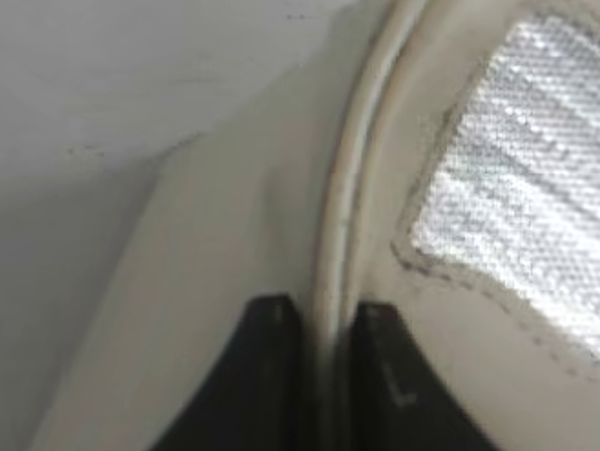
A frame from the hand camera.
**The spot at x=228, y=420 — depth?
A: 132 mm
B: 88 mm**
B: 88 mm

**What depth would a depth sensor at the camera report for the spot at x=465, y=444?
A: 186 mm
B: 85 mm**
B: 85 mm

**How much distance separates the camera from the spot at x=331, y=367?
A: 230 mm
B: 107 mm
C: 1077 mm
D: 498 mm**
B: 107 mm

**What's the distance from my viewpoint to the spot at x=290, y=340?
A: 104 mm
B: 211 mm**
A: 104 mm

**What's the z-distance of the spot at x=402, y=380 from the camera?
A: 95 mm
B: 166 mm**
A: 95 mm

